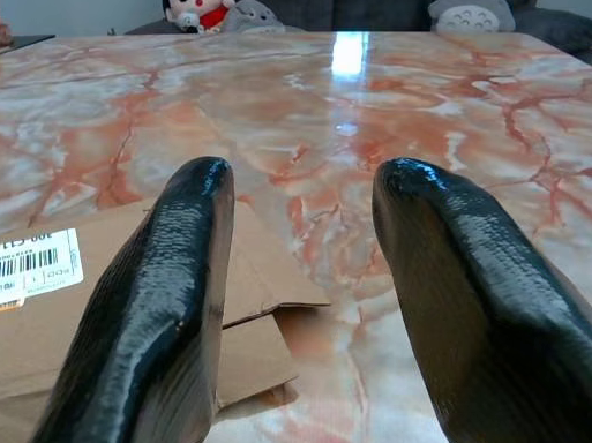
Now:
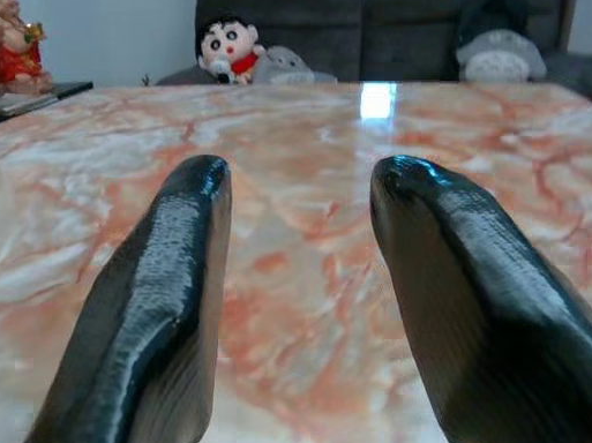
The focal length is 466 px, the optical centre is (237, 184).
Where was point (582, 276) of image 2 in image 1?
[549, 213]
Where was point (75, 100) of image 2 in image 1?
[31, 50]
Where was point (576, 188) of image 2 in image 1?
[544, 130]
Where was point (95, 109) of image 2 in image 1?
[53, 57]
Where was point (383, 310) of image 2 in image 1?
[350, 251]
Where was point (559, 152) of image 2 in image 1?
[528, 97]
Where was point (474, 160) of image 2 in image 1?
[445, 105]
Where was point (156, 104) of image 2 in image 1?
[118, 52]
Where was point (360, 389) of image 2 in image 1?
[325, 328]
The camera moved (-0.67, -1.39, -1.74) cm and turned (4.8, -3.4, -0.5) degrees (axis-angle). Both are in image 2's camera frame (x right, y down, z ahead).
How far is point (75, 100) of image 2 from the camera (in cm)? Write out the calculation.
Match in image 1: (31, 50)
Lens distortion: small
With the camera's turn undone = (31, 50) rotated by (-4.8, 3.4, 0.5) degrees = (68, 92)
Disparity in y = 92 - 100 = -8 px, too small to triangulate
Depth by eye: about 85.3 cm
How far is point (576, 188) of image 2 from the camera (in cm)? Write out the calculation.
Match in image 1: (544, 130)
Lens distortion: small
With the camera's turn undone = (544, 130) rotated by (-4.8, 3.4, 0.5) degrees = (584, 171)
Disparity in y = 171 - 188 = -17 px
Pixels from centre = 171 - 184 = -13 px
Depth = (focal length * move down - pixels from centre * move ahead) / disparity = (466 * (-1.39) - (-13) * (-1.74)) / (-17) = (-647.74 - 22.62) / (-17) = -670.36 / (-17) = 39.4 cm
